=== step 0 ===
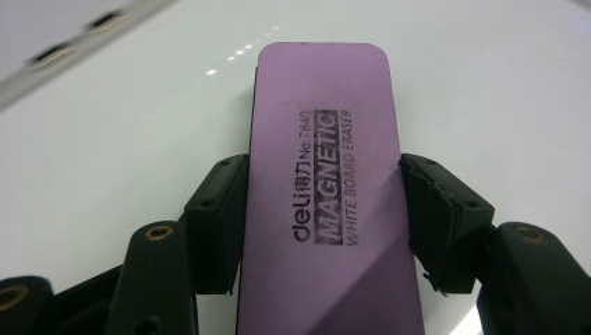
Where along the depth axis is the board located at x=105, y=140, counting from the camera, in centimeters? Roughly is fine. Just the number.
14
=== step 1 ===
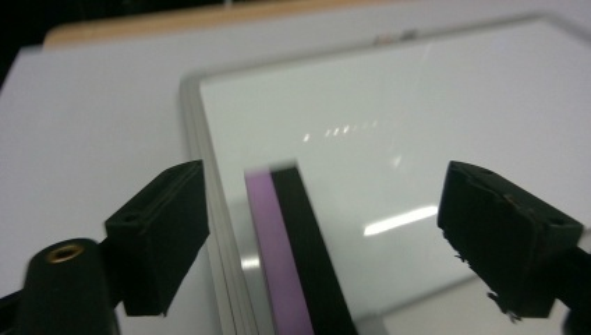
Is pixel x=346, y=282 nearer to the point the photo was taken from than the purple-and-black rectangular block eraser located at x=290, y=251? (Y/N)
N
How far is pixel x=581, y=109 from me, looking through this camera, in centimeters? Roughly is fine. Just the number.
26
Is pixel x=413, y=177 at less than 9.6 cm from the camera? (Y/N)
N
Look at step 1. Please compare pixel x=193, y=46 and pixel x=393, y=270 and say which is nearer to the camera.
pixel x=393, y=270
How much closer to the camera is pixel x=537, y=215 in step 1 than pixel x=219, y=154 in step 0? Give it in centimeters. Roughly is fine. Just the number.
7
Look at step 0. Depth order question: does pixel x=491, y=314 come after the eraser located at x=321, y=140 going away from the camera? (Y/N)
N
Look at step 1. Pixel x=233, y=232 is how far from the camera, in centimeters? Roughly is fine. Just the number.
19
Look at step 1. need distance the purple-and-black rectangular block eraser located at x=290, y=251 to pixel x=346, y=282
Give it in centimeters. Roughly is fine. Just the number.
5
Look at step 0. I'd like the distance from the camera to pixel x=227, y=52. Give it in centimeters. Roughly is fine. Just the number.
16
